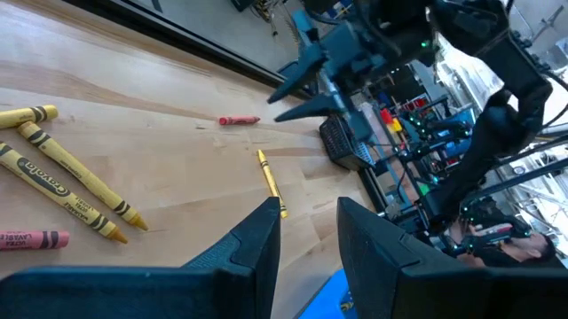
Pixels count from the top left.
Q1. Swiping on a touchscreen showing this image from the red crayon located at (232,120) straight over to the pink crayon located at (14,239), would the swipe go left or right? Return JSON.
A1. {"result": "left"}

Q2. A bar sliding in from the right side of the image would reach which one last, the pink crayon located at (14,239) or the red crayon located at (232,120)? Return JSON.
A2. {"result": "the pink crayon"}

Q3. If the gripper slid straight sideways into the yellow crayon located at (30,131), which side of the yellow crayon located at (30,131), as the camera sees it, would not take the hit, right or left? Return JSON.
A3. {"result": "left"}

